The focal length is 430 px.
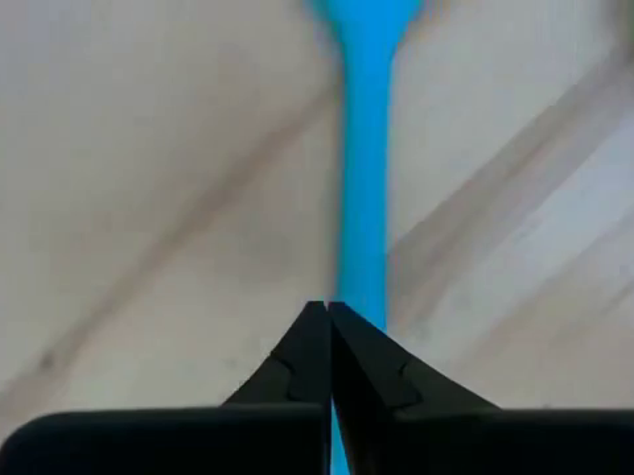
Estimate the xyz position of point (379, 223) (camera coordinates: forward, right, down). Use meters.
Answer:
(0.108, 0.015, -0.003)

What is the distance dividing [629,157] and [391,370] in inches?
3.85

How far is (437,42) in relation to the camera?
10.1cm

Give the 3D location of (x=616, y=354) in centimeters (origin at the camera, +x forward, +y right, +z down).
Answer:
(13.6, 9.1, 3.6)

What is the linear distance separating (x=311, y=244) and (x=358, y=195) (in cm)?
1.6

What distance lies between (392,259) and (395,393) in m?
0.051

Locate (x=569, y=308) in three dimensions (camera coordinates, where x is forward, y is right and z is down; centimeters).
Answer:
(12.8, 7.2, 2.0)

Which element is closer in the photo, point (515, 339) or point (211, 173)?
point (211, 173)

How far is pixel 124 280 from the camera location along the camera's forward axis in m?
0.094

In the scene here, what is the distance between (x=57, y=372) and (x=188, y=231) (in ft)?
0.150

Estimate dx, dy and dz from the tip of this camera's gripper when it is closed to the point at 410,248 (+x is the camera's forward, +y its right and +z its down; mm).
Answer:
(1, 22, -17)

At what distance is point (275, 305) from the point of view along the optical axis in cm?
10.5

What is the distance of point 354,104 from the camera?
0.326ft

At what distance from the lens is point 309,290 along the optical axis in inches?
4.19

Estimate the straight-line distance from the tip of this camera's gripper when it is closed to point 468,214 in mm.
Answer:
45

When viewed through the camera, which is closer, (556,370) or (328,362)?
(328,362)

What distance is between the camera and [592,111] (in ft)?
0.376

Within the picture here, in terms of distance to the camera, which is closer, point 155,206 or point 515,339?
point 155,206

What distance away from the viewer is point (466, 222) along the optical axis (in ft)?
0.370

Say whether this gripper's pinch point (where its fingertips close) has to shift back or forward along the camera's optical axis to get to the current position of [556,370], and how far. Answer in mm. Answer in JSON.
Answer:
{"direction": "forward", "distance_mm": 22}

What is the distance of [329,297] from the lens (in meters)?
0.108

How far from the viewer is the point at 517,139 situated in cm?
11.1

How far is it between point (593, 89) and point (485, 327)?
0.068 metres

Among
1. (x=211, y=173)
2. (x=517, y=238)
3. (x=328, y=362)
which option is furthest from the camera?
(x=517, y=238)

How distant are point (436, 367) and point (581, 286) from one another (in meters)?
0.048

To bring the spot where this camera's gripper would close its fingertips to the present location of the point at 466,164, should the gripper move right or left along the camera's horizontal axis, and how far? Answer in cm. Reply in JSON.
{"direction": "right", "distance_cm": 3.5}

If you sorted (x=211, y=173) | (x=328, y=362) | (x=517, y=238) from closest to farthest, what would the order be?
(x=328, y=362), (x=211, y=173), (x=517, y=238)
